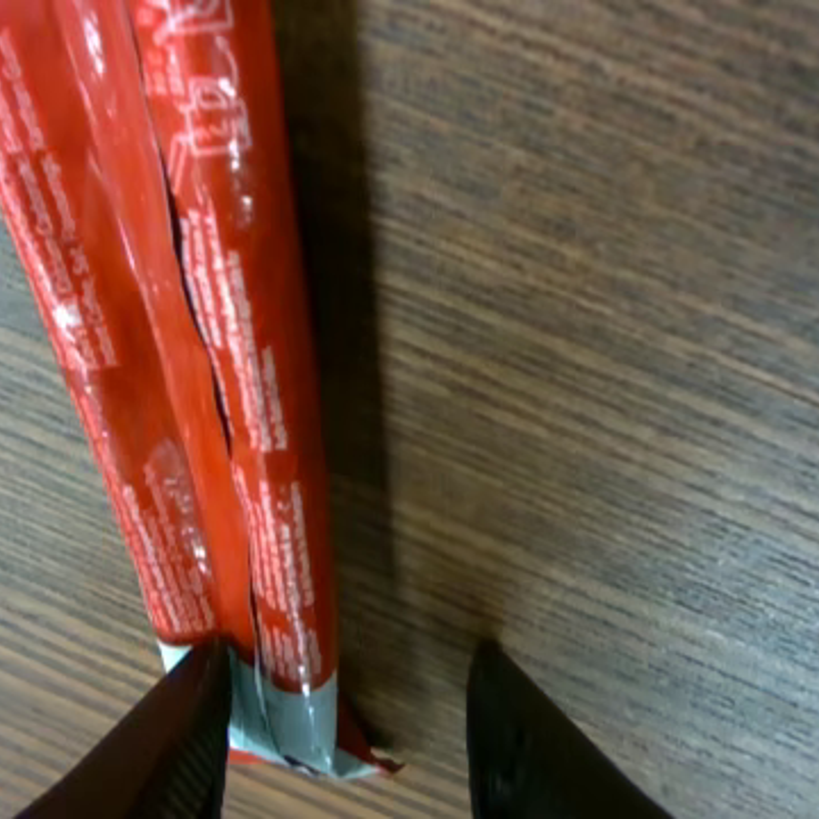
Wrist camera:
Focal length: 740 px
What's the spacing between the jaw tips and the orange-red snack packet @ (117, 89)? 7.3 cm
